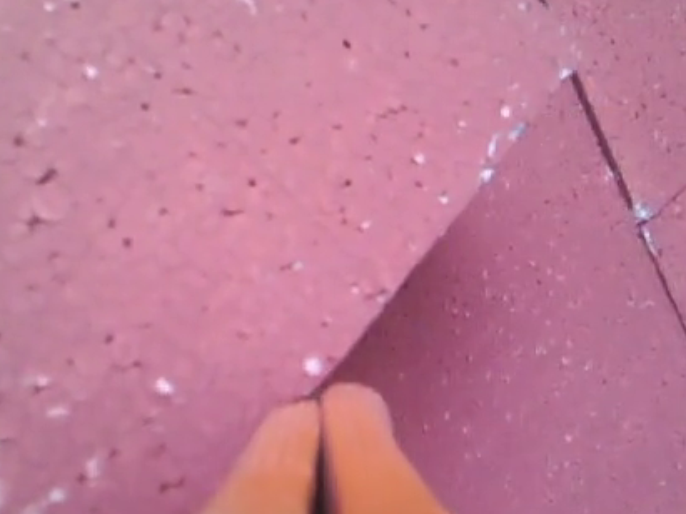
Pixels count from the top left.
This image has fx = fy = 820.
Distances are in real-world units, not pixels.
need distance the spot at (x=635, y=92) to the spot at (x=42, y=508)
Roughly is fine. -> 21 cm.
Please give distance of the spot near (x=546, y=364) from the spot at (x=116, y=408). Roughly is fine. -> 16 cm.
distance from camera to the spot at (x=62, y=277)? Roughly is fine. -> 11 cm.
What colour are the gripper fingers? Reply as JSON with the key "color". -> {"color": "orange"}
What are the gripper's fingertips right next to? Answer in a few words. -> The edge of a speckled panel
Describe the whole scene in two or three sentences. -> Two orange gripper fingers reach in from the bottom of the view, close together, over a pinkish surface with dark and light specks. A straight edge runs diagonally up from the fingertips, with a darker, shaded area to its right. Dark seams divide the surface on the right side.
